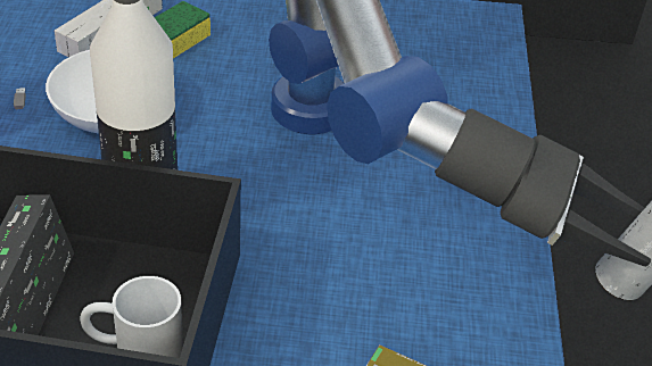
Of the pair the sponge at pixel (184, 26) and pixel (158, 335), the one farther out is the sponge at pixel (184, 26).
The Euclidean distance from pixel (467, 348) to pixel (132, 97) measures 44.7 cm.
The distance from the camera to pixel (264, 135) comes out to 133.9 cm.
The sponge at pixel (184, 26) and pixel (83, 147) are 26.1 cm apart.
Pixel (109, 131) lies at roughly 109.5 cm from the camera.
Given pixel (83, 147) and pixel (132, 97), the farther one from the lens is pixel (83, 147).
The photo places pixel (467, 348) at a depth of 109.3 cm.
